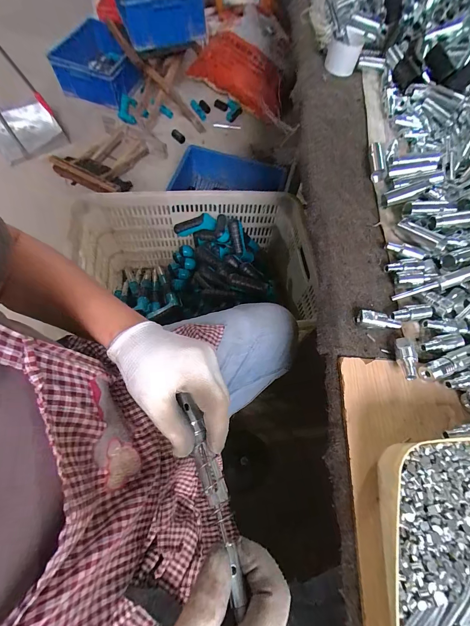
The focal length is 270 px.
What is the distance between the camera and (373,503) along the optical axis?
249mm

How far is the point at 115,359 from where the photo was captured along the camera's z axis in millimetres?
254

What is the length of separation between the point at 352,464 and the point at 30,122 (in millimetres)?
1692

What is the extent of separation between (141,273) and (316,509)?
36.85 inches

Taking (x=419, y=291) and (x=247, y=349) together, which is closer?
(x=419, y=291)

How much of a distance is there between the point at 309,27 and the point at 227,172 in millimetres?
522

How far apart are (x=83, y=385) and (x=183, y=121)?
4.795ft

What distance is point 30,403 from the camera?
0.18 m

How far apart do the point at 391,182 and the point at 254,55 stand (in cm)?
122.7

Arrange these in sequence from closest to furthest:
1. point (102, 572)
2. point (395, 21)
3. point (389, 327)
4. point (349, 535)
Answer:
point (102, 572)
point (349, 535)
point (389, 327)
point (395, 21)

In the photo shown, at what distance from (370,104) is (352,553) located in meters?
0.74

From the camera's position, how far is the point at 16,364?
18.3 centimetres

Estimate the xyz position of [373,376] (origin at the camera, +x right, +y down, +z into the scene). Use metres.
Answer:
(0.164, 0.076, 0.309)

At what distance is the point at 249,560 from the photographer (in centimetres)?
18.3

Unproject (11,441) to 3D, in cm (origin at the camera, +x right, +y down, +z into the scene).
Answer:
(-13.7, 8.1, 17.0)

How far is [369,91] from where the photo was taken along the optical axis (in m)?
0.58

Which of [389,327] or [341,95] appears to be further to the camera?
[341,95]

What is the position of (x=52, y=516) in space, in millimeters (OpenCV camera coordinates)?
(-117, 132, 173)

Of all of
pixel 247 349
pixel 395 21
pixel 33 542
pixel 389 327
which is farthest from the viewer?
pixel 395 21

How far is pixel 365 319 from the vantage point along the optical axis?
331mm

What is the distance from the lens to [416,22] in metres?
0.66

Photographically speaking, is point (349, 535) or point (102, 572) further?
point (349, 535)

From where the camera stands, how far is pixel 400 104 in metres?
0.54
